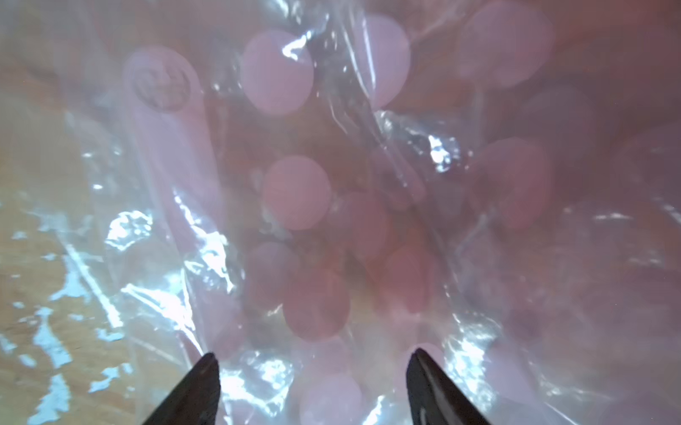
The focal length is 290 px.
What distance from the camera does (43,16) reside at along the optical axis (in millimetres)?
107

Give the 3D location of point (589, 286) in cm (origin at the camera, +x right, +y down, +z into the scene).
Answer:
(10.5, 2.9, 13.2)

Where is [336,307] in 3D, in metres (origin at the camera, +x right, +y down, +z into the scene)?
(-0.003, 0.041, 0.133)

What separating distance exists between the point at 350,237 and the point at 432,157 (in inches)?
1.83

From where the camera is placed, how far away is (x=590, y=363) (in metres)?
0.139

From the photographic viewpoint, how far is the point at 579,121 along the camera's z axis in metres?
0.119

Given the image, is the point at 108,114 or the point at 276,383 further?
the point at 276,383

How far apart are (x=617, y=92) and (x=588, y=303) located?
0.081m

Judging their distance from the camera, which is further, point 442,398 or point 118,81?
point 118,81

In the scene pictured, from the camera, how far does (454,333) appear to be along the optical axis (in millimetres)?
135

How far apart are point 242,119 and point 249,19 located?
0.036 m

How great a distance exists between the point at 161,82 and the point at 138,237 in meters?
0.067

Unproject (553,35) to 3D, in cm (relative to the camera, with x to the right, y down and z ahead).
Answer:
(7.9, -6.2, 11.2)

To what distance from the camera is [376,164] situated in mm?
121

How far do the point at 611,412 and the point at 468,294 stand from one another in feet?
0.279

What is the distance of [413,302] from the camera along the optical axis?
132 mm

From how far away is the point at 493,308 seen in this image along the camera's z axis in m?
0.134

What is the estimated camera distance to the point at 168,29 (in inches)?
4.30

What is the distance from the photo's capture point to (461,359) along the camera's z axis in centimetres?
13.7

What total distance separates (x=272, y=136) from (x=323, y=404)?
12.3 centimetres
